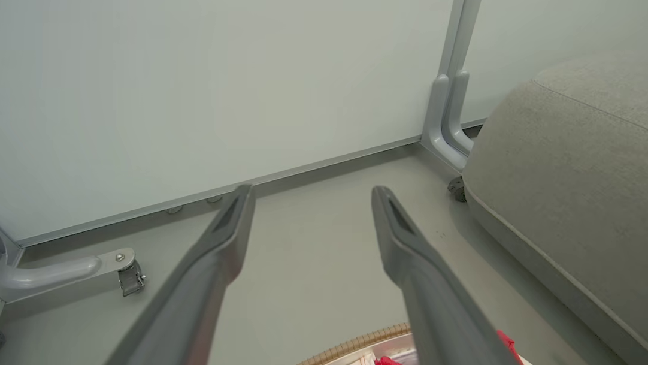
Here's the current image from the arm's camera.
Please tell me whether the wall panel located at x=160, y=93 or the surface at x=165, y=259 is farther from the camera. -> The surface at x=165, y=259.
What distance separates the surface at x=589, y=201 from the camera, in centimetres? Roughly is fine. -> Approx. 38 centimetres.
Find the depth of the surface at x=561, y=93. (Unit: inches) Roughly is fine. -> Approx. 16 inches.
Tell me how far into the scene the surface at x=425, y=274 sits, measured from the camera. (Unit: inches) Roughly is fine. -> Approx. 3 inches.
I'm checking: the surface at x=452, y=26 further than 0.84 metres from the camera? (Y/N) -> N.
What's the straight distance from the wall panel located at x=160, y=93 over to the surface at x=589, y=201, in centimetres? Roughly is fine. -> Approx. 63 centimetres.
